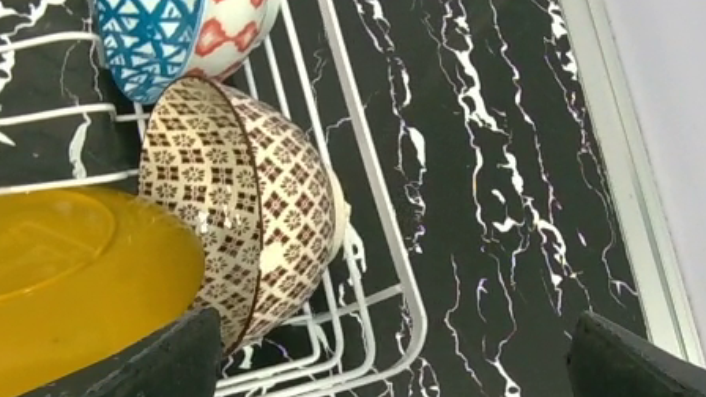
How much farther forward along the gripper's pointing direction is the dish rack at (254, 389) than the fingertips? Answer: 0.069 m ahead.
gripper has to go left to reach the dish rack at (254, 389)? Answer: yes
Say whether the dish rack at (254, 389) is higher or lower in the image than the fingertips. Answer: In the image, the dish rack at (254, 389) appears lower than the fingertips.
